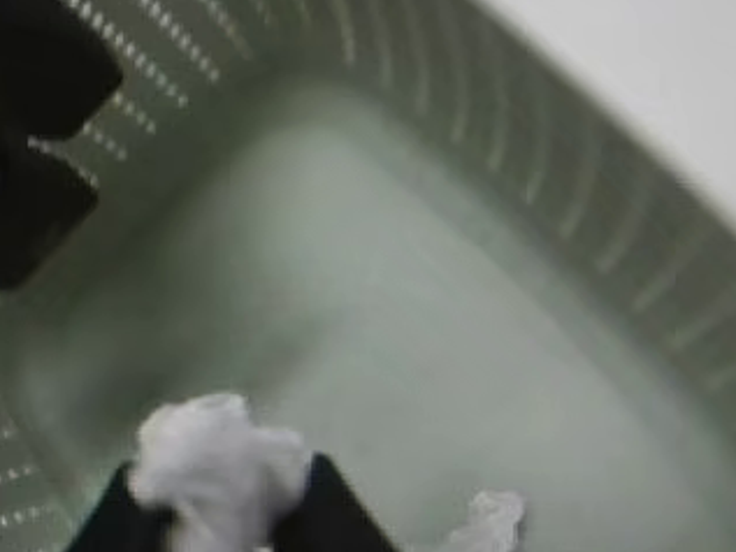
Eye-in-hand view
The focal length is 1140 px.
From where the picture was taken, the spot at x=614, y=458 is about 27 centimetres away.
Seen from the camera, the spot at x=68, y=293 lies at a depth of 30 centimetres.
Taking depth into account, the spot at x=298, y=28 and the spot at x=477, y=474 are 12 centimetres apart.
The spot at x=189, y=314 is at a depth of 29 centimetres.
The range from the camera to the spot at x=600, y=483 is 27 centimetres.
The image puts the spot at x=502, y=223 at a depth of 28 centimetres.
In camera coordinates, the spot at x=477, y=474 has a depth of 27 centimetres.
In camera coordinates, the spot at x=298, y=28 has a depth of 29 centimetres.
